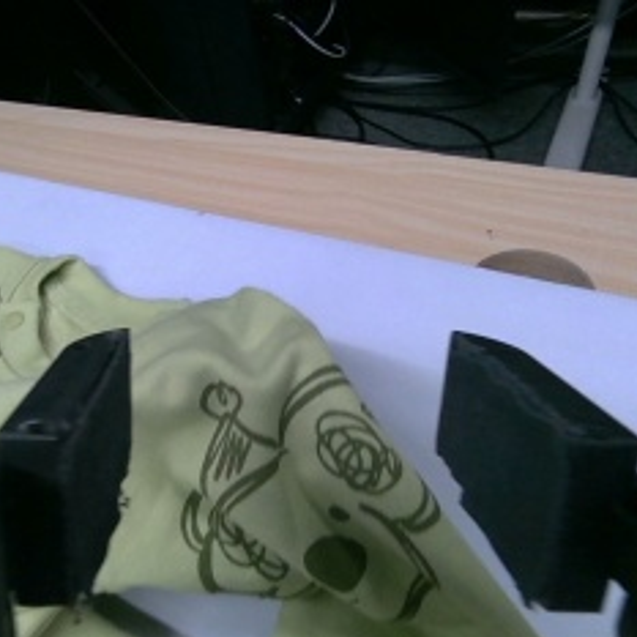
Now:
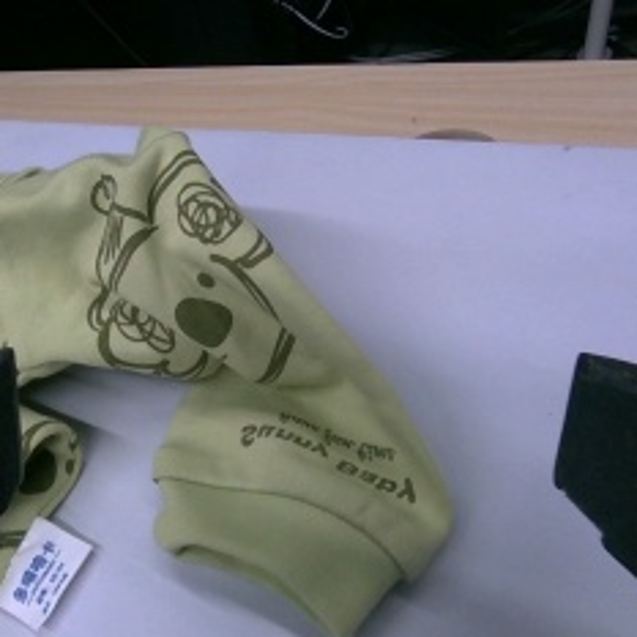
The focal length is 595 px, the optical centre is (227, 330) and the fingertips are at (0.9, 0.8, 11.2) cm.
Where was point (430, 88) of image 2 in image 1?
[502, 193]
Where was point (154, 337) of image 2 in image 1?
[264, 562]
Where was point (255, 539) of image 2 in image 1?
out of view
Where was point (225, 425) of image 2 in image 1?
out of view
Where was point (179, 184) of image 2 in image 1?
[319, 407]
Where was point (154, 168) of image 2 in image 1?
[288, 382]
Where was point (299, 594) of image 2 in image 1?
out of view
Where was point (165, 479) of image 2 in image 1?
out of view
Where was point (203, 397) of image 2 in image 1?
[307, 618]
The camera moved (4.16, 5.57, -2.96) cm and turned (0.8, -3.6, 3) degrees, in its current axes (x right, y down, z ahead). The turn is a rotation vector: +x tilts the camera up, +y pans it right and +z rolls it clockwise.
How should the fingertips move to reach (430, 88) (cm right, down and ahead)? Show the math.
Match in image 1: (502, 193)
Lens distortion: small
Corrected for the turn = (502, 193) rotated by (-0.8, 3.6, -3) degrees = (540, 182)
Disparity in x = 540 - 430 = 110 px
Pixels from centre = 540 - 227 = 313 px
Depth = (focal length · move right - pixels from centre · move ahead) / disparity = (595 · 4.16 - 313 · (-2.96)) / 110 = (2475.2 - (-926.48)) / 110 = 3401.68 / 110 = 30.9 cm
Right of the camera ≈ 10.7 cm
Down from the camera ≈ -12.7 cm
Offset = (right, down, depth) - fingertips = (10.7, -12.7, 30.9) - (0.9, 0.8, 11.2) = (9.8, -13.5, 19.7) cm
Between the fingers? no
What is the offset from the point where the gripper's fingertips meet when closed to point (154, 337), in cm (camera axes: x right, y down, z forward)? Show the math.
Match in image 1: (264, 562)
Lens distortion: small
Corrected for the turn = (264, 562) rotated by (-0.8, 3.6, -3) degrees = (315, 570)
Disparity in y = 570 - 337 = 233 px
Pixels from centre = 570 - 330 = 240 px
Depth = (focal length · move down - pixels from centre · move ahead) / disparity = (595 · 5.57 - 240 · (-2.96)) / 233 = (3314.15 - (-710.4)) / 233 = 4024.55 / 233 = 17.3 cm
Right of the camera = (x - centre x) · depth / focal length = (154 - 227) · 17.3 / 595 = -2.1 cm
Down from the camera = (y - centre y) · depth / focal length = (337 - 330) · 17.3 / 595 = 0.2 cm
Offset = (right, down, depth) - fingertips = (-2.1, 0.2, 17.3) - (0.9, 0.8, 11.2) = (-3.0, -0.6, 6.1) cm
Between the fingers? no
